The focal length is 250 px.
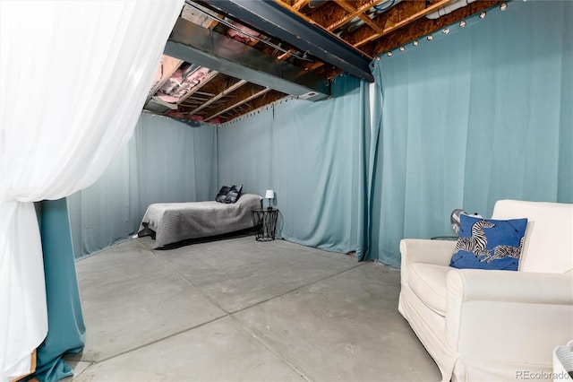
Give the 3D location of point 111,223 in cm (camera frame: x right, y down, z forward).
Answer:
(-279, 52, 396)

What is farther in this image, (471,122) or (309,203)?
(309,203)

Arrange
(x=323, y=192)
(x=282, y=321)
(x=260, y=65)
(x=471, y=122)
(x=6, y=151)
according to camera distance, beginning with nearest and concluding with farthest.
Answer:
(x=6, y=151)
(x=282, y=321)
(x=471, y=122)
(x=260, y=65)
(x=323, y=192)

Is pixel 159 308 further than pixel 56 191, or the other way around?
pixel 159 308

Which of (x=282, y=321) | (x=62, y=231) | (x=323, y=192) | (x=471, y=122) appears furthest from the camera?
(x=323, y=192)

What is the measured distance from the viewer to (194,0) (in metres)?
2.07

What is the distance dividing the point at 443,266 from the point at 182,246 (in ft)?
11.5

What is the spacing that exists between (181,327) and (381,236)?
2340mm

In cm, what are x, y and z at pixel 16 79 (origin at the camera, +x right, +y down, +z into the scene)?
(-113, -47, 104)

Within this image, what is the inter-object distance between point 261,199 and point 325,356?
3.51m

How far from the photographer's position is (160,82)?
3.63m

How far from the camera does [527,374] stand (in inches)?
43.6

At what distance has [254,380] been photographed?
1.24 m

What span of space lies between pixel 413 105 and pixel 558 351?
2363 mm

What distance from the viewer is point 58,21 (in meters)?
1.04

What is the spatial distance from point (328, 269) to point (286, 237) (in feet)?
5.10

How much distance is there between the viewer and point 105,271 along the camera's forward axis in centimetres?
278

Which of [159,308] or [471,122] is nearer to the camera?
[159,308]

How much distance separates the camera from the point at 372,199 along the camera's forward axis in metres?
3.19

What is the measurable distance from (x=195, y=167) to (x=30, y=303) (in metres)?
4.67

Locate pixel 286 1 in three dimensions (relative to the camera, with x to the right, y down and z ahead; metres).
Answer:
(0.00, -1.69, 2.22)

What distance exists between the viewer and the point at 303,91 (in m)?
3.40

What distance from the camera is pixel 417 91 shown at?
2.70 metres
